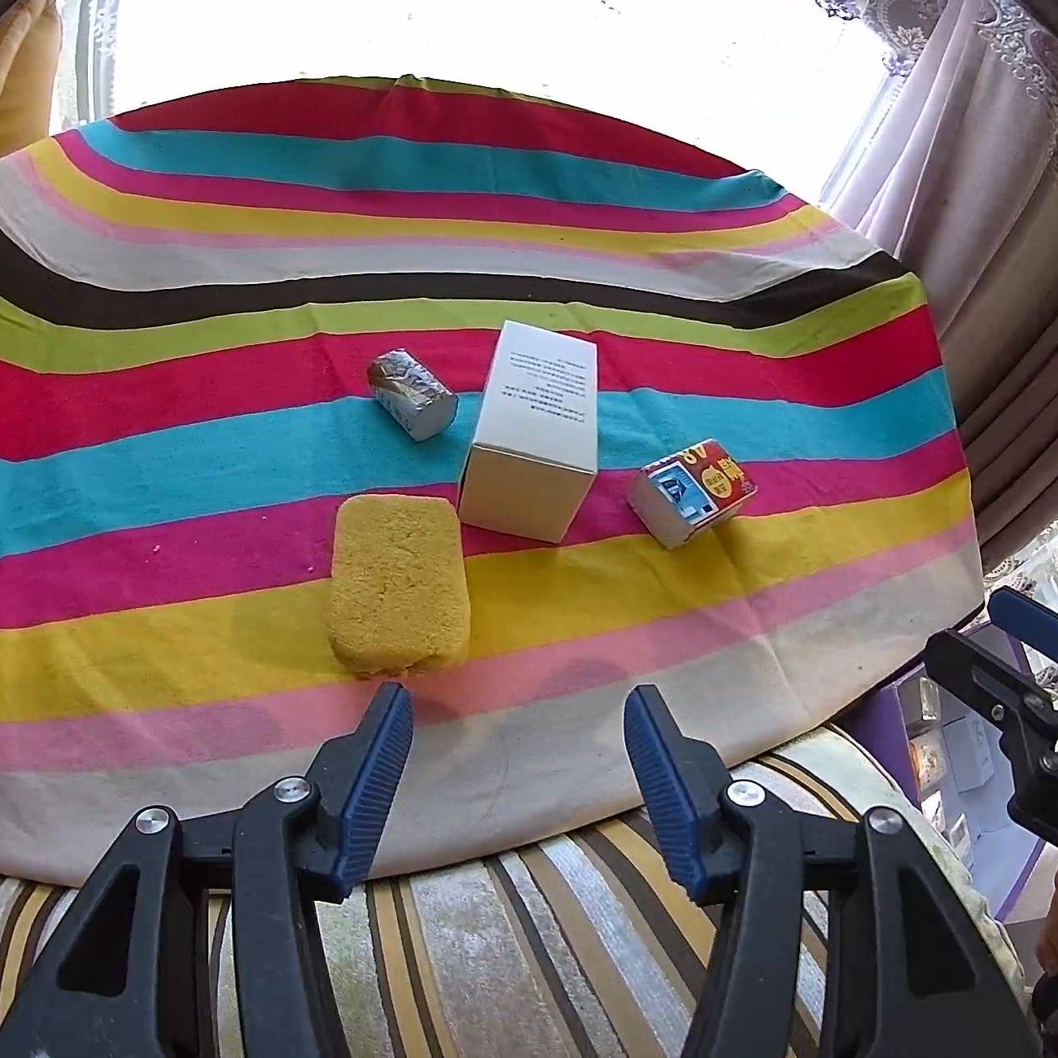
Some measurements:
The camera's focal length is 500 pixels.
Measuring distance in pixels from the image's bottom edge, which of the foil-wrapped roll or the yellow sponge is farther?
the foil-wrapped roll
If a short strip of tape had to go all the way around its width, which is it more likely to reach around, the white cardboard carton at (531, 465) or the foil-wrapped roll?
the foil-wrapped roll
